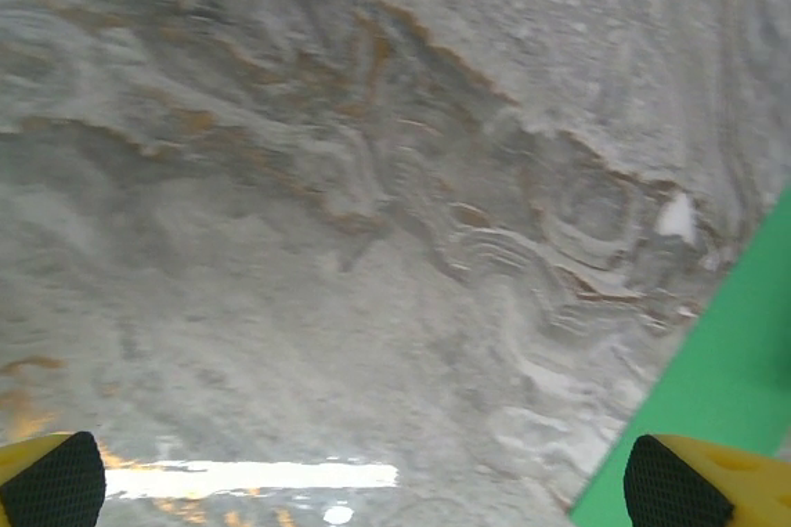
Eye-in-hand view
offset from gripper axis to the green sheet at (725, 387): right 0.154m / down 0.075m
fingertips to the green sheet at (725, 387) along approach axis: 0.115m
